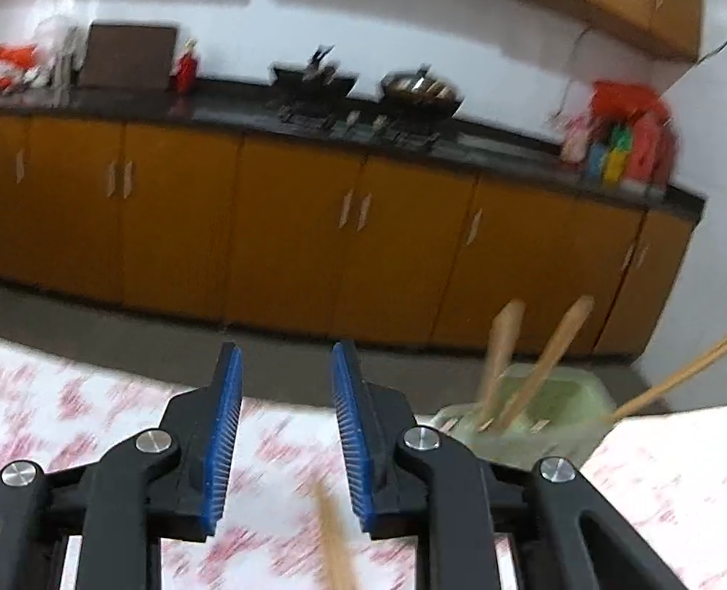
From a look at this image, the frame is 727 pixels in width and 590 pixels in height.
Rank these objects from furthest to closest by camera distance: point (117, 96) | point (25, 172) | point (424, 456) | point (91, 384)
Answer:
point (117, 96), point (25, 172), point (91, 384), point (424, 456)

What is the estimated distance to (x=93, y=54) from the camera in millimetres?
1455

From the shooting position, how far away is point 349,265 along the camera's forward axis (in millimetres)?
1515

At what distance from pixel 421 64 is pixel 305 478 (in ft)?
5.941

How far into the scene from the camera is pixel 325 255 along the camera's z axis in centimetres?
148.7

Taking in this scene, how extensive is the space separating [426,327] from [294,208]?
2.184 feet

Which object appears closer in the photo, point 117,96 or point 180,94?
point 117,96

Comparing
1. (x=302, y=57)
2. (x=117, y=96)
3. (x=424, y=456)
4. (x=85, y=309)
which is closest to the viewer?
(x=424, y=456)

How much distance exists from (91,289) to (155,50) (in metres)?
1.027

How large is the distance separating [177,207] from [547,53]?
5.792 ft

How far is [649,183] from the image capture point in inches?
68.41

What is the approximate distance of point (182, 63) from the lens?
1551mm

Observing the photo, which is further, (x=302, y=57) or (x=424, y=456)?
(x=302, y=57)

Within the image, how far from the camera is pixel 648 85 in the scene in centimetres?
188.6

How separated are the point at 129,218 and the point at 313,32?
3.499 ft

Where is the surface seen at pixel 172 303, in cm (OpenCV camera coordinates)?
(-67.6, 4.0, 151.0)

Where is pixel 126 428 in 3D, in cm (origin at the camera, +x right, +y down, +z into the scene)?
(-21.0, 12.8, 35.8)

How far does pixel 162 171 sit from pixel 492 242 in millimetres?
1134

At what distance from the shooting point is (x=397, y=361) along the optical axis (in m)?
1.702

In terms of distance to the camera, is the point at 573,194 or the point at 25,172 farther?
the point at 573,194

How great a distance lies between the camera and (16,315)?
1.316 m

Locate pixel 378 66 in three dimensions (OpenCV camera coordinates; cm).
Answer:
(8.8, -95.5, 172.9)

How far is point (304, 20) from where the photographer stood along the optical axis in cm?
159.9
